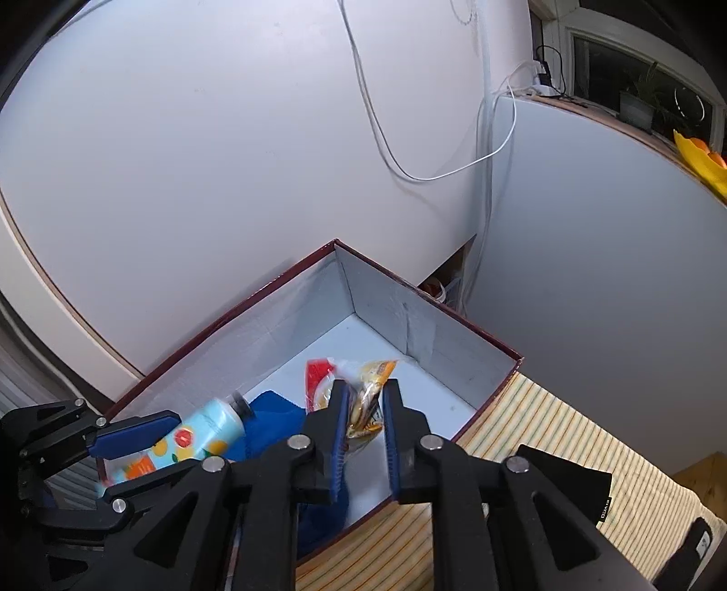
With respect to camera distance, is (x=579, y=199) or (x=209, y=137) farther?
(x=579, y=199)

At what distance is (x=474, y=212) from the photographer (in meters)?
0.518

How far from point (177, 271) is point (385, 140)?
9.93 inches

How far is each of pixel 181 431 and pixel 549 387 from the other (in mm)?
842

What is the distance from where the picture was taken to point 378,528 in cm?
17.4

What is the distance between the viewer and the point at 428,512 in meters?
0.177

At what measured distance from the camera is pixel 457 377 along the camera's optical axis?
219 mm

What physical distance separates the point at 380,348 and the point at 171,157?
0.847 ft

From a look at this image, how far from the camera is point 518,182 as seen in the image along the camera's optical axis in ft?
1.403

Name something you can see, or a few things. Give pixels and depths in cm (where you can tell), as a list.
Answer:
- light-blue hand cream tube (200, 432): 10.6 cm
- maroon-rimmed white box (424, 299): 19.0 cm
- striped mat (523, 432): 20.2 cm
- blue cloth (273, 414): 22.4 cm
- black cloth (559, 487)

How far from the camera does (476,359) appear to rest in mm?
180

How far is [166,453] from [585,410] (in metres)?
0.888

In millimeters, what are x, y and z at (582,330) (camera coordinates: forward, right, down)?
(488, 483, 32)

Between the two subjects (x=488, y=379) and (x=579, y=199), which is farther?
(x=579, y=199)

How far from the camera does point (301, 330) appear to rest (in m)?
0.281

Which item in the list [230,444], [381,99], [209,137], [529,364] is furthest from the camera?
[529,364]

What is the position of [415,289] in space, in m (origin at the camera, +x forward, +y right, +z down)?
(0.194, 0.035, -0.019)

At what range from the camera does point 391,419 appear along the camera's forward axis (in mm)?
89
